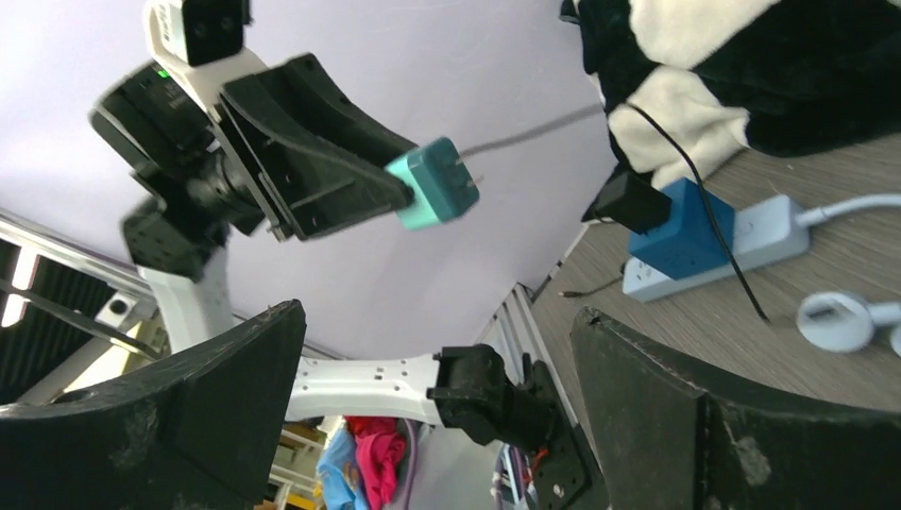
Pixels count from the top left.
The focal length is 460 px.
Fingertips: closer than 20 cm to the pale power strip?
no

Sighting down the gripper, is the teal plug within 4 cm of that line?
yes

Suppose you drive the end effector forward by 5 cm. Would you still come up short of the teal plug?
yes

